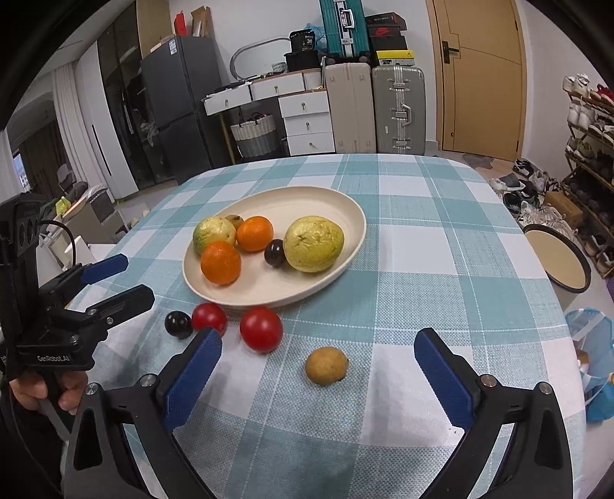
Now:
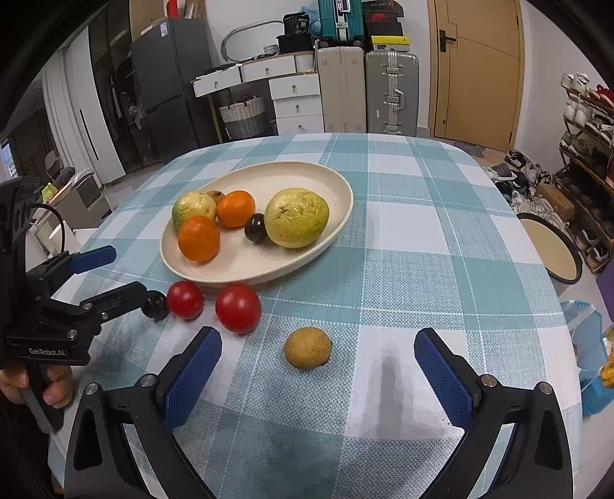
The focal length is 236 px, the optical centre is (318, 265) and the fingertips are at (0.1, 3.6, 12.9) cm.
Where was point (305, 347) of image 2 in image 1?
[324, 365]
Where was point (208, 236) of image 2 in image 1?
[230, 261]
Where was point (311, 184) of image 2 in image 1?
[325, 209]
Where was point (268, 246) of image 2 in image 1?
[286, 270]
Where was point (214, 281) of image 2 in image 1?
[237, 304]
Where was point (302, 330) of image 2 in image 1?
[321, 349]
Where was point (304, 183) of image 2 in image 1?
[319, 209]
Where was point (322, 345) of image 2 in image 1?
[340, 363]
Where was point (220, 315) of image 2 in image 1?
[244, 335]
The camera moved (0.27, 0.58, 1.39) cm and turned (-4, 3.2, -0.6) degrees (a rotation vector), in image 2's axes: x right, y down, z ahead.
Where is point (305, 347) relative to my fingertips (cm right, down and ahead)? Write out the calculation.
Match in image 1: (324, 365)
Lens distortion: small
Corrected for the turn = (324, 365) rotated by (4, -3.2, 0.6) degrees = (310, 346)
Shift in x = 310 - 305 = 5 px, too small to triangulate
Estimated depth: about 11.8 cm
Right of the camera: about -0.7 cm
Down from the camera: about 4.3 cm
From the fingertips = (right, down, depth) - fingertips = (-0.7, 4.3, 11.8) - (0.1, 3.6, 12.9) = (-0.8, 0.7, -1.1) cm
Would closing now pinch that exact spot? yes
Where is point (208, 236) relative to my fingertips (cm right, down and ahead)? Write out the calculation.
Match in image 1: (230, 261)
Lens distortion: small
Corrected for the turn = (230, 261) rotated by (4, -3.2, 0.6) degrees = (214, 243)
Shift in y = 243 - 236 = 7 px, too small to triangulate
Estimated depth: about 18.3 cm
Right of the camera: about -9.3 cm
Down from the camera: about -2.4 cm
From the fingertips = (right, down, depth) - fingertips = (-9.3, -2.4, 18.3) - (0.1, 3.6, 12.9) = (-9.4, -6.0, 5.4) cm
Would closing now pinch that exact spot? no
